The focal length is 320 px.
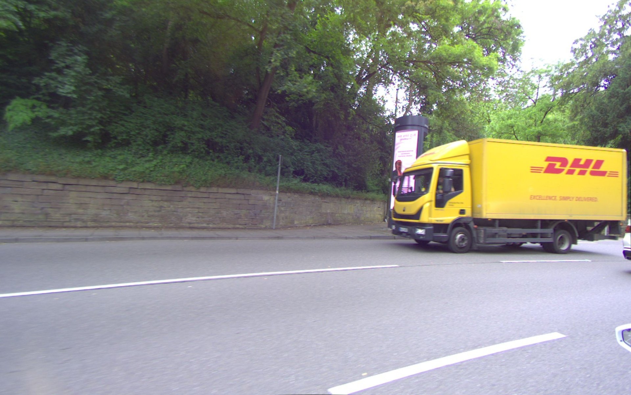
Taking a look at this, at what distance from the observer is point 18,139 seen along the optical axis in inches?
407

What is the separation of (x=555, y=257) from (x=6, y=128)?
1700cm

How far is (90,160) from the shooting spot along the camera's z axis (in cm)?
1082

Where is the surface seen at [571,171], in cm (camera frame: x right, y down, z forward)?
(792, -84, 1010)

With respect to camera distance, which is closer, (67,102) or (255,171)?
(67,102)

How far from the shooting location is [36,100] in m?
10.4

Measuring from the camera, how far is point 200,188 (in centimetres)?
1222

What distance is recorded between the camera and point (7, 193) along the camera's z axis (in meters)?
9.52

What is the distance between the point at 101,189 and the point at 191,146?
12.0ft

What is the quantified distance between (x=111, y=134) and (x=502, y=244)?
1473 centimetres

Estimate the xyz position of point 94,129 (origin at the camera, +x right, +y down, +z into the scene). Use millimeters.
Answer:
(-7567, -2293, 10976)

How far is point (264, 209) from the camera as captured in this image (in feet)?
43.0

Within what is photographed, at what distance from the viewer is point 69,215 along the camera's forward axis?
1028cm

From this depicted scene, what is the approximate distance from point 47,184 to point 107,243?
4.29 metres

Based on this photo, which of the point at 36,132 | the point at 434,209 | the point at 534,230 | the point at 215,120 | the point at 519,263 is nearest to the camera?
the point at 519,263

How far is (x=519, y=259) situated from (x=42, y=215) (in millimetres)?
13639

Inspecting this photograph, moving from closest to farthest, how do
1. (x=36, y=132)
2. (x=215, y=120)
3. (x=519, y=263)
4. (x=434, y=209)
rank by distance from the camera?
1. (x=519, y=263)
2. (x=434, y=209)
3. (x=36, y=132)
4. (x=215, y=120)

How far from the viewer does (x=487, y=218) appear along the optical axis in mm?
10338

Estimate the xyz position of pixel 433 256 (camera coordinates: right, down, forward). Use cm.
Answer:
(291, 137, 815)

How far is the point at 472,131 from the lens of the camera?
28108 millimetres

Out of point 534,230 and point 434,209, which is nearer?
point 434,209

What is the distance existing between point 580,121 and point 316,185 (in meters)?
27.2

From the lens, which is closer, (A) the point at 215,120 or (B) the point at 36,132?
(B) the point at 36,132
